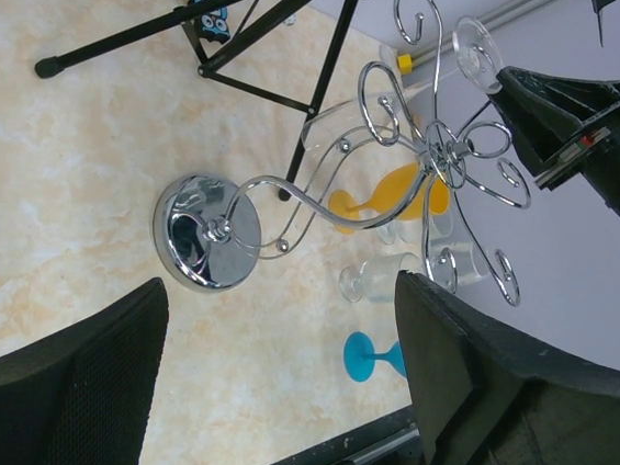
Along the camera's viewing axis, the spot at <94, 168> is 49 cm out.
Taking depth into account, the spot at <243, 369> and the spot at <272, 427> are 9 cm apart.
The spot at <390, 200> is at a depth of 69 cm.
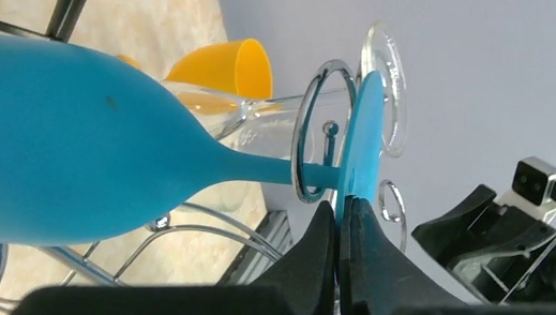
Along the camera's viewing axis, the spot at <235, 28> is 84 cm out.
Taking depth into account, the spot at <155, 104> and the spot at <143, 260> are 48 cm apart.
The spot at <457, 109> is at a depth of 75 cm.
